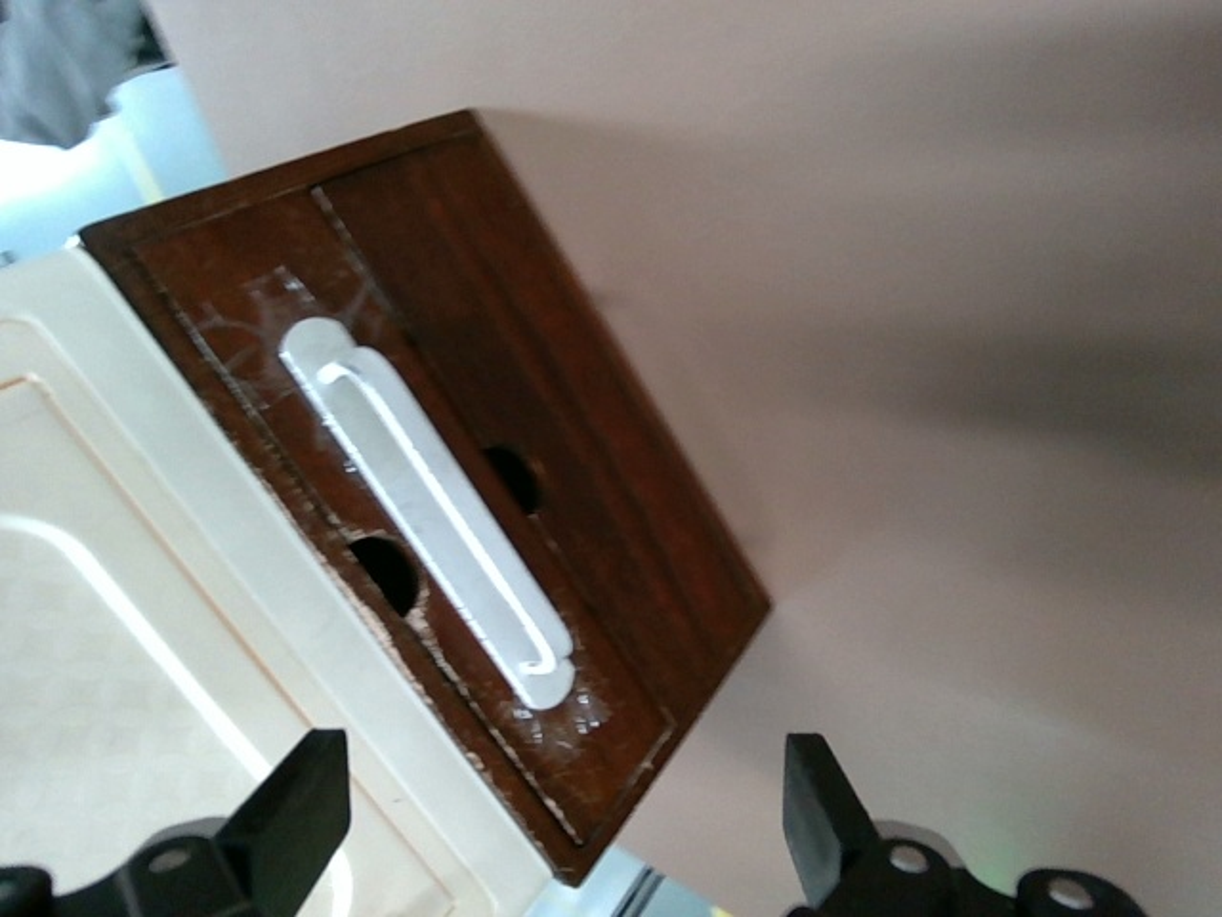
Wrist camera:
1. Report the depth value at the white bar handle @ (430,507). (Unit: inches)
About 13.0 inches from the camera.
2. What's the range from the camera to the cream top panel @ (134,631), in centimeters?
26.1 centimeters from the camera.
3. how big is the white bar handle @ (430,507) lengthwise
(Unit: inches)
It's about 8.3 inches long.
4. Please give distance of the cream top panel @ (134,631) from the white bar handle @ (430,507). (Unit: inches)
Around 4.7 inches, point to point.
